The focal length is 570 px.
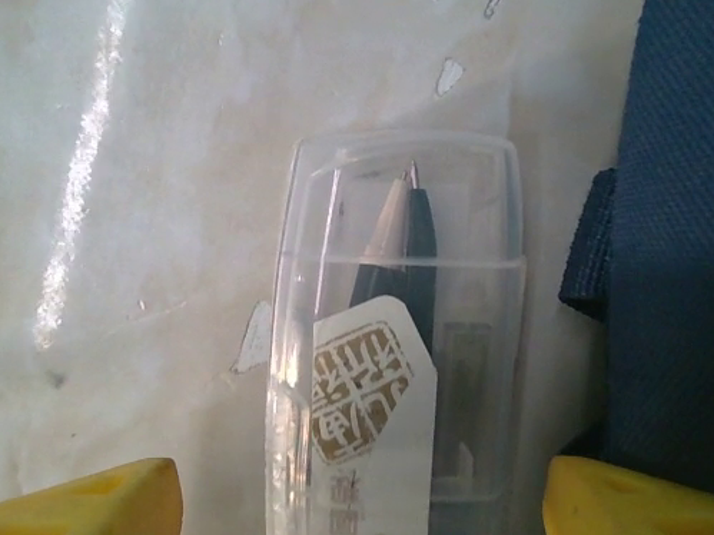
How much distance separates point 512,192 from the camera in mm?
108

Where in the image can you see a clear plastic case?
(397, 356)

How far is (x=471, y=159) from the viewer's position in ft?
0.35

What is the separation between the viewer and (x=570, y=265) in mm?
111

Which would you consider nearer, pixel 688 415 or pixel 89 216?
pixel 688 415

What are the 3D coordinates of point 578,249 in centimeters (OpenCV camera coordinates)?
(4.3, -0.3, 10.9)

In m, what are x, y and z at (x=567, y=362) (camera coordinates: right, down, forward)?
(0.045, 0.020, 0.119)

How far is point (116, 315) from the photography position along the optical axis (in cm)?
11.5

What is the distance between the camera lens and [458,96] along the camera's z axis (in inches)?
4.34

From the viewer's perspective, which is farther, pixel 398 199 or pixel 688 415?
pixel 398 199

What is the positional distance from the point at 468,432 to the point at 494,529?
2.6 centimetres

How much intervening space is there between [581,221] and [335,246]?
0.05 metres

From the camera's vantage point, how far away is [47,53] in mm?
108

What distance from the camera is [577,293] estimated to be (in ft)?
0.35

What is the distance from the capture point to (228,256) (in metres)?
0.11

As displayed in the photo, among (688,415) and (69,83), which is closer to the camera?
(688,415)

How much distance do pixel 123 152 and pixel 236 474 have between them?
71mm

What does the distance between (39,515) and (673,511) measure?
81 mm
